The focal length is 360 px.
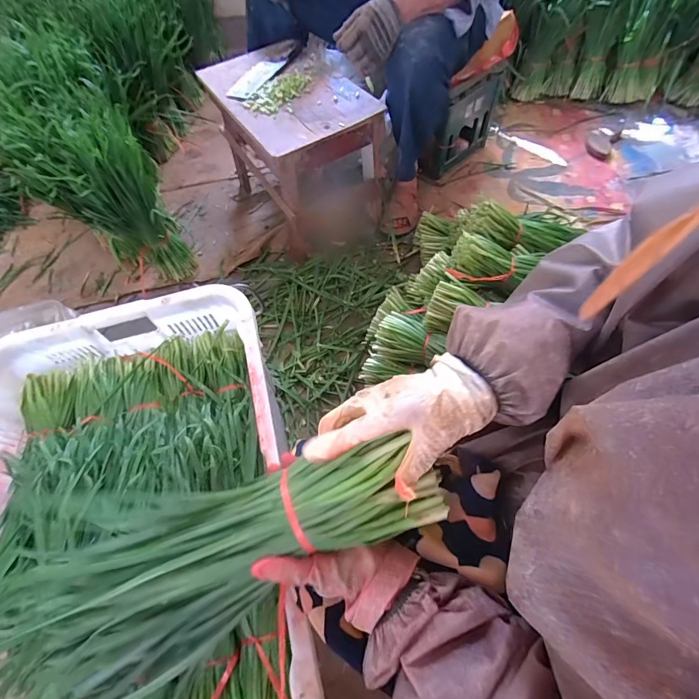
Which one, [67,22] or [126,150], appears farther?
[67,22]

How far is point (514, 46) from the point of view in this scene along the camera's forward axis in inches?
42.61

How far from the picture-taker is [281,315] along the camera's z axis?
1034mm

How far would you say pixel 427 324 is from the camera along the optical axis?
728 millimetres

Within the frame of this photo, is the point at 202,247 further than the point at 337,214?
Yes

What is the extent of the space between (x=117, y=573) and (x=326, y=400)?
0.607 m

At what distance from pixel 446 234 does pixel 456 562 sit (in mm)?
904

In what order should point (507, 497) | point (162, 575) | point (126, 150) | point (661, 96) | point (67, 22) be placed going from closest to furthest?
1. point (162, 575)
2. point (507, 497)
3. point (126, 150)
4. point (67, 22)
5. point (661, 96)

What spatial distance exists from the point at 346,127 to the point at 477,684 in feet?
3.189

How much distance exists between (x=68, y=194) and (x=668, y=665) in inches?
46.90

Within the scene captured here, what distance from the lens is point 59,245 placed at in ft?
4.245

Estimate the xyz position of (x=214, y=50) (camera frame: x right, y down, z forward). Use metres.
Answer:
(-0.670, -1.485, 1.798)

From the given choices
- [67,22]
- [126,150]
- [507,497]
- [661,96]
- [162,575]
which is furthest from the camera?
[661,96]

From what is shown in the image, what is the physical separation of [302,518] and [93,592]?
189mm

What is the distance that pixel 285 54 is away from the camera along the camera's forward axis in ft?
3.497

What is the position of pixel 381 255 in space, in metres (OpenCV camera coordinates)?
(0.100, -0.296, 1.138)

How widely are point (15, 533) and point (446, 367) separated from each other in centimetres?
68.0

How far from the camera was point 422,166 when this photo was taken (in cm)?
120.5

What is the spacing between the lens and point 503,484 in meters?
0.349

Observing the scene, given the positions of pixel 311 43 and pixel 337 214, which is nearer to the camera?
pixel 337 214

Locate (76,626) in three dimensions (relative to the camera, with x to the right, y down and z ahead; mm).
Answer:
(-231, 235, 306)

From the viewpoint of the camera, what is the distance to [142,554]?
0.315 metres

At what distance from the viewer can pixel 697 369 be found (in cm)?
18.3
